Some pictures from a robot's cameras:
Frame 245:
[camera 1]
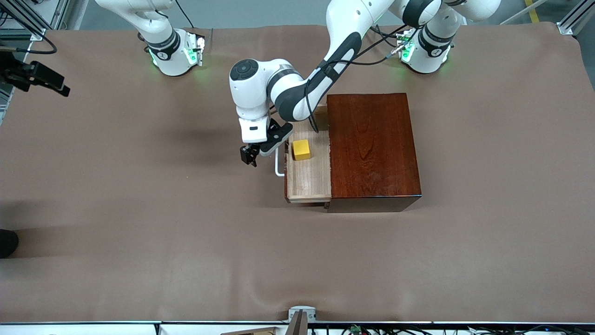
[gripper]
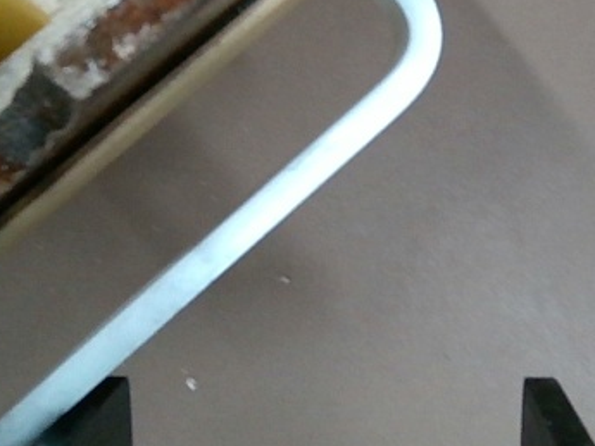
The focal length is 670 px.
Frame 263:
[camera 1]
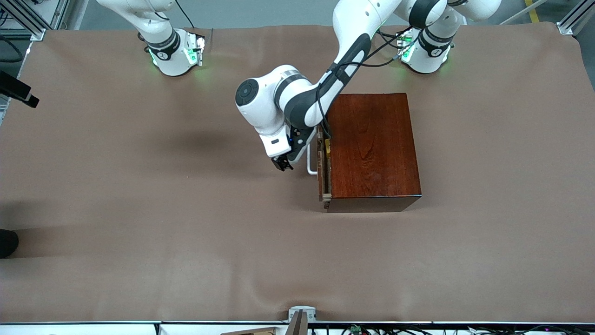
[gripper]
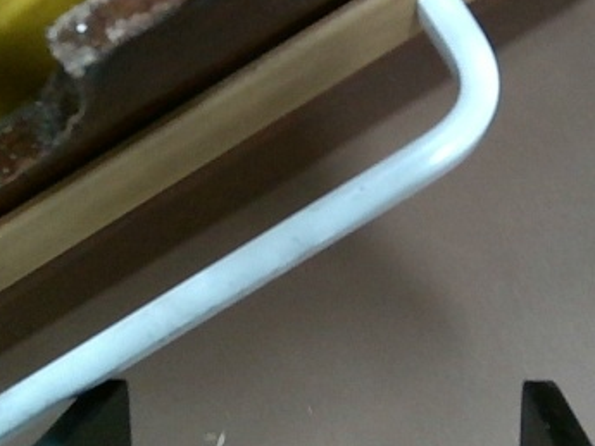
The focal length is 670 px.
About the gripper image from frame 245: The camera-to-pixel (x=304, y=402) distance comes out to 28cm.
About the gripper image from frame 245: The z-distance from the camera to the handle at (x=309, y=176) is 13cm.
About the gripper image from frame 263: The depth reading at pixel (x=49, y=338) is 30cm.
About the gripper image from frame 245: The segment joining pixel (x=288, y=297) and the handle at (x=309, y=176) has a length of 15cm.
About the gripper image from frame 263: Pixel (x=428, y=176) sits 13cm from the camera.
